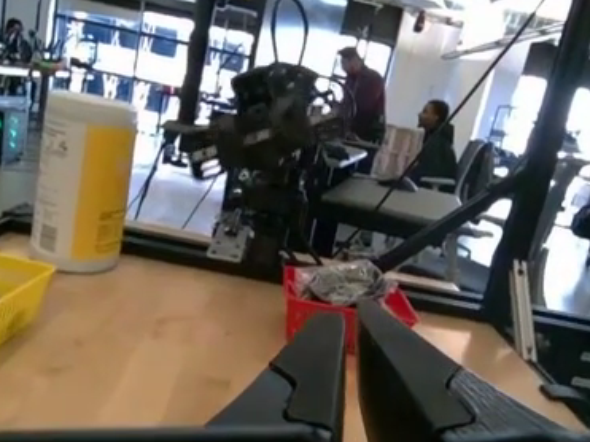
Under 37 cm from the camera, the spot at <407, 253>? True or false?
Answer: False.
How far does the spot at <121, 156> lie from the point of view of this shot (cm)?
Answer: 64 cm from the camera.
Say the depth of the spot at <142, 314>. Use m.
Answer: Somewhere near 0.57 m.
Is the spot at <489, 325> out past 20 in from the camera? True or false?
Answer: True.
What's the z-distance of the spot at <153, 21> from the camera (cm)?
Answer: Approximately 463 cm.
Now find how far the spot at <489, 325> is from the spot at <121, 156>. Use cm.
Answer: About 58 cm.
